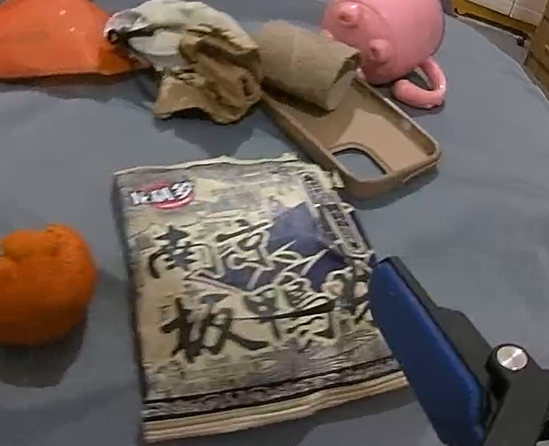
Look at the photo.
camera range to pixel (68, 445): 11.4 centimetres
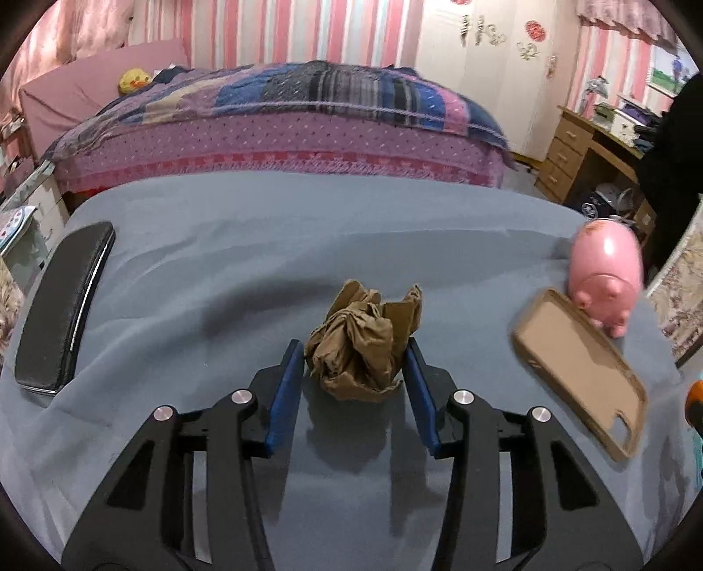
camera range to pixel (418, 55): 148.6 centimetres
